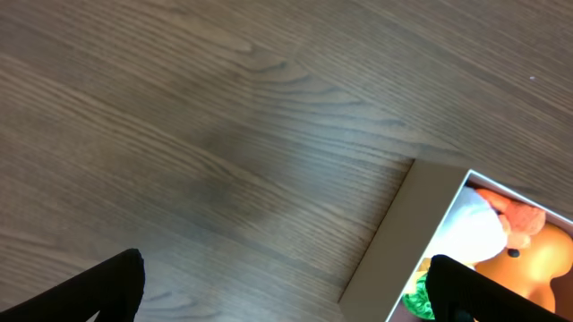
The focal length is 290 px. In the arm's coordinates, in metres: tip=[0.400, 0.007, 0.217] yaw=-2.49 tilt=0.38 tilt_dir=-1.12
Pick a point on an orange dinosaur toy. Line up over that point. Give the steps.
Orange dinosaur toy: pixel (522, 217)
Going straight down, the gripper lands at: (269, 176)
Offset right in the image ≈ 0.220 m
Offset up in the image ≈ -0.026 m
Image right, in the arm's axes = (cos(yaw), sin(yaw)) = (cos(-2.49), sin(-2.49)) = (-0.795, -0.606)
Image up, in the arm's axes = (-sin(yaw), cos(yaw)) = (0.606, -0.795)
Move = offset right × image right + offset up × image up = 0.220 × (-0.795, -0.606) + (-0.026) × (0.606, -0.795) = (-0.191, -0.113) m
New position = tip + move = (0.400, 0.007) + (-0.191, -0.113) = (0.209, -0.106) m
Distance to move = √((-0.191)² + (-0.113)²) = 0.222 m
Lined up already (within 0.02 m)? 0.222 ≥ 0.02, so no
